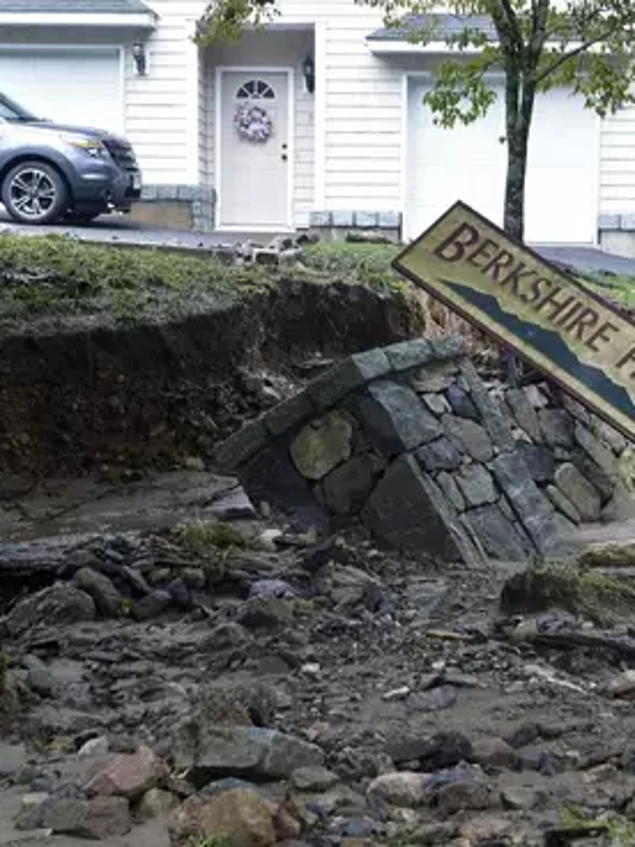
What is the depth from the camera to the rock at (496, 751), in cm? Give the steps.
Edge pixels: (470, 749), (518, 756)
True size parallel to the image plane ≈ 15.2 cm
Size in pixels = √((518 - 470)² + (756 - 749)²) = 49 px
Focal length ≈ 1650 px
Depth = focal length · true size / size in pixels = 1650 · 15.2 / 49 = 511.8 cm
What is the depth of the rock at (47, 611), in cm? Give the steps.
Edge pixels: (0, 627), (95, 603)
True size parallel to the image plane ≈ 42.0 cm
Size in pixels = √((95 - 0)² + (627 - 603)²) = 98 px
Depth = focal length · true size / size in pixels = 1650 · 42.0 / 98 = 707.1 cm
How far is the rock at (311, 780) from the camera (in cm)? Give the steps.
Edge pixels: (289, 780), (339, 778)
True size parallel to the image plane ≈ 15.1 cm
Size in pixels = √((339 - 289)² + (780 - 778)²) = 50 px
Depth = focal length · true size / size in pixels = 1650 · 15.1 / 50 = 498.3 cm
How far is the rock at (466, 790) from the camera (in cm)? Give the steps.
Edge pixels: (431, 798), (498, 791)
True size parallel to the image plane ≈ 19.9 cm
Size in pixels = √((498 - 431)² + (798 - 791)²) = 67 px
Depth = focal length · true size / size in pixels = 1650 · 19.9 / 67 = 490.1 cm
